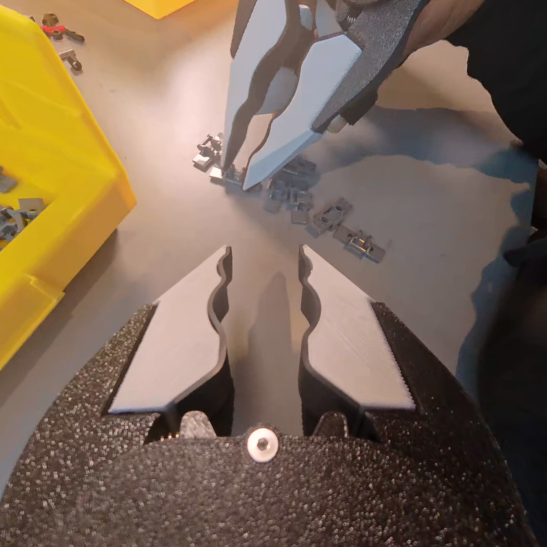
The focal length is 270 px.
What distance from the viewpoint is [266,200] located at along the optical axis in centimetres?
20.0

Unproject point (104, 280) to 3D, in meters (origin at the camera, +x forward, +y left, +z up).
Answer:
(0.159, 0.102, -0.004)

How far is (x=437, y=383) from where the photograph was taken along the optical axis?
68mm

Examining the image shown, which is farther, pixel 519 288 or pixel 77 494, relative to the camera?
pixel 519 288

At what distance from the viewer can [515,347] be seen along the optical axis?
0.165 m

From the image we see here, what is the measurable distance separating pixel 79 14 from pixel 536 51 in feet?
1.243

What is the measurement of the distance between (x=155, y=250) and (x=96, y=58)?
0.650 feet

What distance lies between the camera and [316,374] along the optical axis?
70 mm

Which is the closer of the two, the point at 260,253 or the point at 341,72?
the point at 341,72

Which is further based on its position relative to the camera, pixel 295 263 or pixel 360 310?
pixel 295 263

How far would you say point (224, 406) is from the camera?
0.142 meters

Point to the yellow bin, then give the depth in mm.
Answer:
[66,151], 130 mm

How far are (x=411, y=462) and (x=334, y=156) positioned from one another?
226 mm

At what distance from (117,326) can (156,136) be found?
0.149m

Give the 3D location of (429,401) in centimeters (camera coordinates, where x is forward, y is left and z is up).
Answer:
(6.4, -3.8, -3.1)

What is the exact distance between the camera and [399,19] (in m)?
0.119

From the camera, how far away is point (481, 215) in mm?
228

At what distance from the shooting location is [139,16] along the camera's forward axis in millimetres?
263
